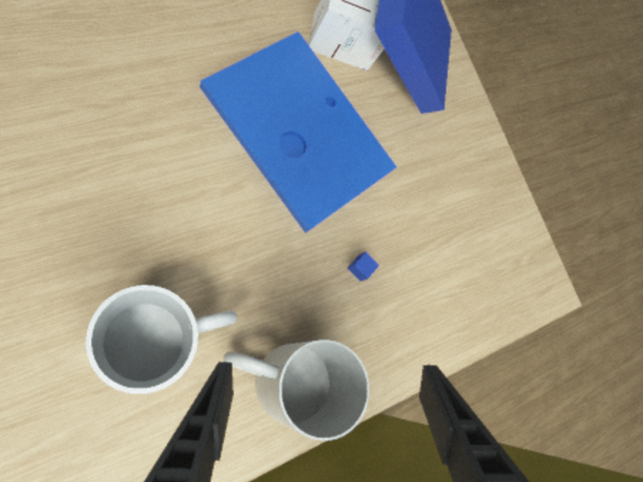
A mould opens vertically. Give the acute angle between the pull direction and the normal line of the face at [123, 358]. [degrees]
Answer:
0 degrees
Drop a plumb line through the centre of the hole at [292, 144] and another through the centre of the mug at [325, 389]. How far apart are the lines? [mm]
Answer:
229 millimeters
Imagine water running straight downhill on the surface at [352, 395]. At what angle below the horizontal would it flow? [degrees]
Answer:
89 degrees
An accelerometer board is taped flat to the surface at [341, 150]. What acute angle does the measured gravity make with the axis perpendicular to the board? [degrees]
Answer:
0 degrees
